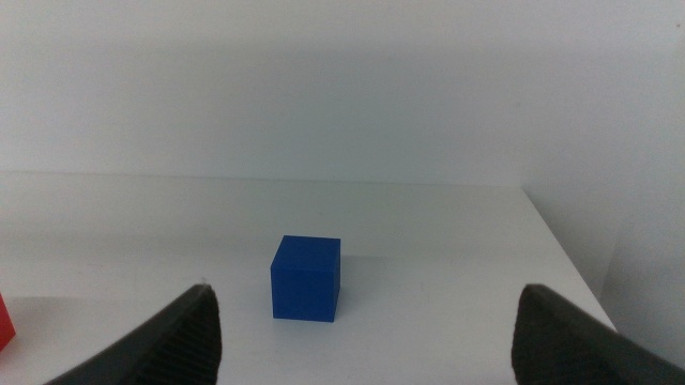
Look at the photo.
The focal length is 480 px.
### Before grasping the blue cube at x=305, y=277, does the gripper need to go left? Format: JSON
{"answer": true}

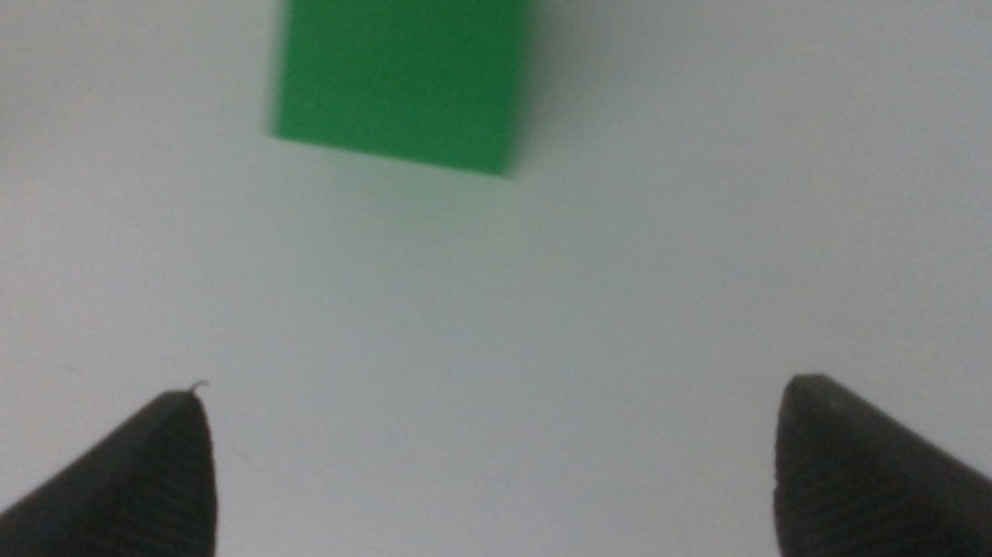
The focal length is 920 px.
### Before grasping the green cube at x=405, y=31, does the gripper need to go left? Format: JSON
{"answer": true}

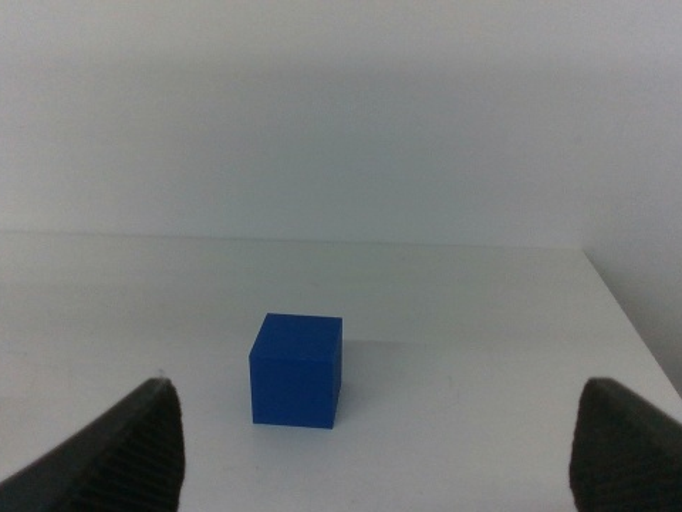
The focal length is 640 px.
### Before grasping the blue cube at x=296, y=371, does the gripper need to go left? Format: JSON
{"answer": true}

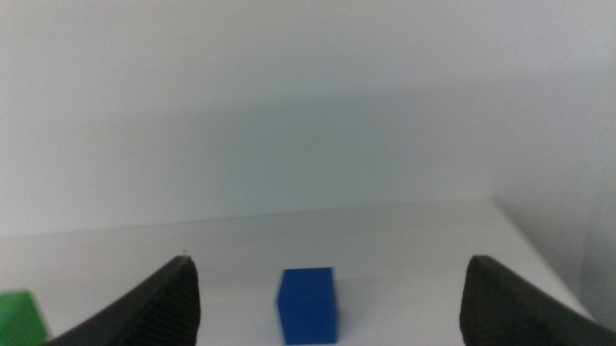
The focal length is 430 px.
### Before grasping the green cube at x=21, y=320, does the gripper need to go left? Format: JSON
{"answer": true}

